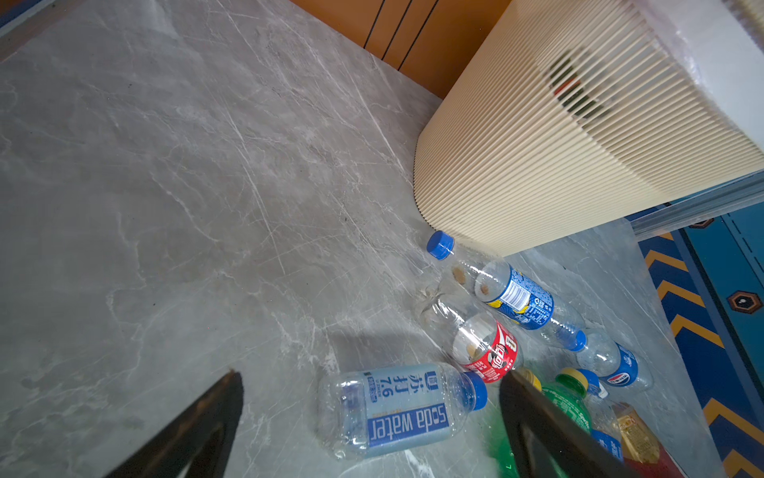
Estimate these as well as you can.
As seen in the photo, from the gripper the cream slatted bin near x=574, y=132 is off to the right.
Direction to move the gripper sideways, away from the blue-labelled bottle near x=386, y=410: left.
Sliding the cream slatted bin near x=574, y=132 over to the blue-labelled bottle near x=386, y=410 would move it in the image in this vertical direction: down.
